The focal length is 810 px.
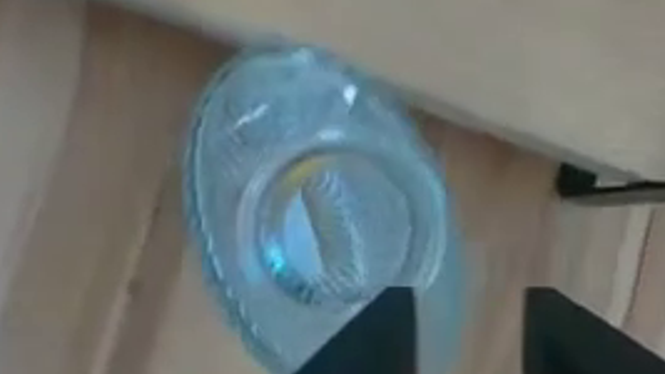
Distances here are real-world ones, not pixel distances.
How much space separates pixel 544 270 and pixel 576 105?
2.42 inches

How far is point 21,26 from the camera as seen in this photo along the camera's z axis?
0.648 feet

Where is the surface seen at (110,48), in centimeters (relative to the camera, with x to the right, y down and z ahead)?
(-5.3, -3.4, 20.1)

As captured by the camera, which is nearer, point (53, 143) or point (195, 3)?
point (195, 3)

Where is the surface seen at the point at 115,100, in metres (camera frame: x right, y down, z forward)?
(-0.052, -0.021, 0.200)

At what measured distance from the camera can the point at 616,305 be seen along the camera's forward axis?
8.74 inches

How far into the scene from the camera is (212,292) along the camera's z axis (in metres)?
0.202

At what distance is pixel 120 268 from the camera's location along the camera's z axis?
19.9 cm

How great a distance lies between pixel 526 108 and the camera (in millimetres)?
170

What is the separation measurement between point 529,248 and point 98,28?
0.124 m

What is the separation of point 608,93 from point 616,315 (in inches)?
3.02

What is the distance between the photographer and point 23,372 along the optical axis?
194 millimetres

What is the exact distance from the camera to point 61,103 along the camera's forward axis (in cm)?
19.8

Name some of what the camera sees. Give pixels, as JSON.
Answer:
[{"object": "clear vase", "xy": [315, 208]}]

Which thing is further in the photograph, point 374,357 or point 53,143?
point 53,143

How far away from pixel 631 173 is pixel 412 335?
0.347 ft

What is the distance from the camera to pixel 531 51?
171 mm

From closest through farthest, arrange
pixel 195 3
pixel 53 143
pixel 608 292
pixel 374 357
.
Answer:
pixel 374 357 < pixel 195 3 < pixel 53 143 < pixel 608 292
